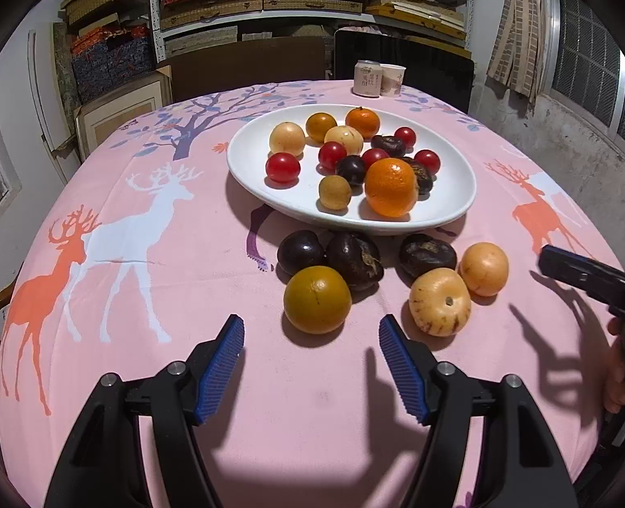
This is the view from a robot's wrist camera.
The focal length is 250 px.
Would you say the pink deer-print cloth at (152, 274) or the white oval plate at (250, 160) is farther from the camera?
The white oval plate
I need to know: is the can at (366, 78) nearer the camera than pixel (438, 286) is? True or false?
False
Depth estimate for pixel (183, 317), please. A rough figure will do.
14cm
Now find how far the white oval plate at (250, 160) is from the pink deer-print cloth at (152, 274). A rough figure will do.
15cm
what is distance of the paper cup at (393, 80) to the camera
A rough figure will do.
47cm
distance from camera to pixel (207, 392)? A rough figure will do.
7cm
